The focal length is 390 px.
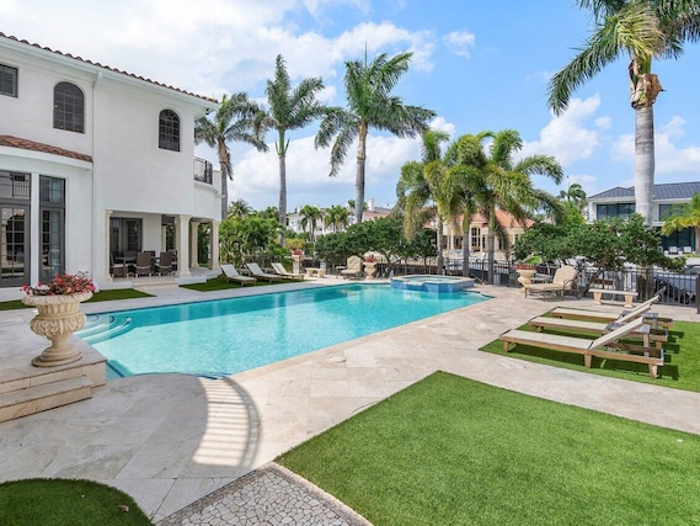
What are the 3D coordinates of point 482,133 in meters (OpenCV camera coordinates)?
(6.80, -6.61, 19.93)

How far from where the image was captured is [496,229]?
2102 cm

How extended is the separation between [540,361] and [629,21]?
12.9 metres

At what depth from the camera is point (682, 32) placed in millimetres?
15114

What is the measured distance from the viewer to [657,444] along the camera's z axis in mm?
4012

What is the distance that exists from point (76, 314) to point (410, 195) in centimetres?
1792

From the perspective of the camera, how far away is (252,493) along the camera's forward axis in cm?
320

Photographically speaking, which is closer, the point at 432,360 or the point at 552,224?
the point at 432,360

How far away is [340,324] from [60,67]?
1390 cm

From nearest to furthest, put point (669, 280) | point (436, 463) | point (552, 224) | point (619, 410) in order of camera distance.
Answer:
point (436, 463) → point (619, 410) → point (669, 280) → point (552, 224)

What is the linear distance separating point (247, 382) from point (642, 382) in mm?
5942

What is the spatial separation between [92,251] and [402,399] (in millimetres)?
14708

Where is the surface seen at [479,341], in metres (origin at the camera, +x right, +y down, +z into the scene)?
(2.76, 1.68, 8.33)

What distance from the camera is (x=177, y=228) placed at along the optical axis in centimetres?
1847

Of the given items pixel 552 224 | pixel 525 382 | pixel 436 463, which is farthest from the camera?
pixel 552 224

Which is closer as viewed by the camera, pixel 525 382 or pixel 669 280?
pixel 525 382

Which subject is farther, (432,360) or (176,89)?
(176,89)

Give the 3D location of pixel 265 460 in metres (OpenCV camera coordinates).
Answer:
(-0.81, 1.88, 3.71)

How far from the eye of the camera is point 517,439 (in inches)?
161

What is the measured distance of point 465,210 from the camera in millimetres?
19799

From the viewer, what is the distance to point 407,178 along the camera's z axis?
833 inches

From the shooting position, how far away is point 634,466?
11.9ft

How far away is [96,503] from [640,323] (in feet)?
26.4
